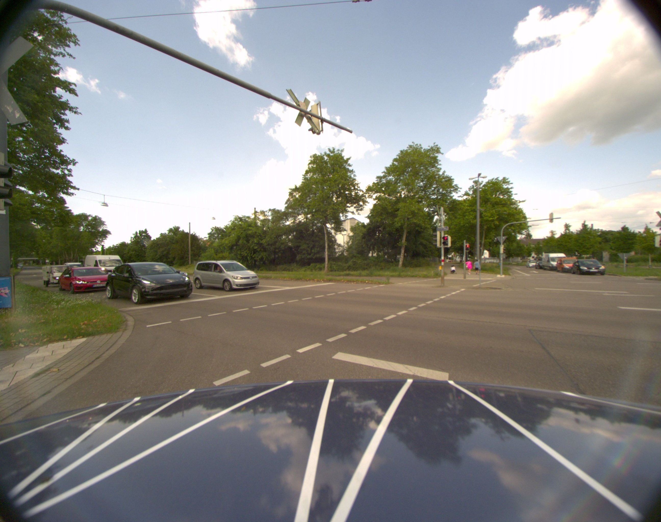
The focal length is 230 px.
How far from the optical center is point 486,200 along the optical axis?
31928 millimetres

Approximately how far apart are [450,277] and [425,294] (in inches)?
499

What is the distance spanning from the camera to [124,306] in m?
9.30

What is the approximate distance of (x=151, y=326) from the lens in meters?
6.20

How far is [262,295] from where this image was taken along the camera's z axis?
11303mm

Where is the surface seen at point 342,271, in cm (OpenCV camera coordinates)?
(140, 101, 3063)

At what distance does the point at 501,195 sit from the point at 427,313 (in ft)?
115

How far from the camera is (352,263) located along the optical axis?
3093 centimetres

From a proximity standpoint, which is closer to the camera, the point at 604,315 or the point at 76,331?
the point at 76,331

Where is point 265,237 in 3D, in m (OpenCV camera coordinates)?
(-10.36, -4.13, 36.49)

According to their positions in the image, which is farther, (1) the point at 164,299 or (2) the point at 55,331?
(1) the point at 164,299

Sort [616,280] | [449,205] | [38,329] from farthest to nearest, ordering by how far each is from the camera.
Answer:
[449,205], [616,280], [38,329]

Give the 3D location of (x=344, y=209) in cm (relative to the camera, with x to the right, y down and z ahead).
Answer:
(124, -541, 2336)

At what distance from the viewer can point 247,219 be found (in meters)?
35.3

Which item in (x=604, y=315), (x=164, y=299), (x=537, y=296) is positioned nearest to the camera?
(x=604, y=315)

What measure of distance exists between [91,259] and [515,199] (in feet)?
172

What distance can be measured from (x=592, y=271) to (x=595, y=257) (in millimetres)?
65105

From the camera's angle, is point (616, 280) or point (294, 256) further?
point (294, 256)

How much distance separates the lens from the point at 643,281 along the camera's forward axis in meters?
16.5

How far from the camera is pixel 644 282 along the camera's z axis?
15.6 meters

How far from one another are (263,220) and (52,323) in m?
33.0

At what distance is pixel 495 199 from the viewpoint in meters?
31.3

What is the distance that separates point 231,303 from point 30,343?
4990 mm
